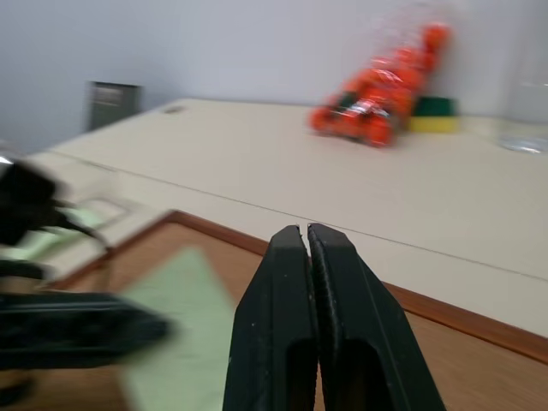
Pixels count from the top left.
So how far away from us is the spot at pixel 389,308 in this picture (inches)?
2.6
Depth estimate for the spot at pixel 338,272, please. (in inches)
2.8
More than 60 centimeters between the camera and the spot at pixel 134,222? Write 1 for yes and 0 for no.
0
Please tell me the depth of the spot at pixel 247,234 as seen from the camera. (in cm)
33.4
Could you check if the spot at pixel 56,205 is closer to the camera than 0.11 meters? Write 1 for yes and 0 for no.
0
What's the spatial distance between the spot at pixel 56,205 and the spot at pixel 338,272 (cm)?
17.3
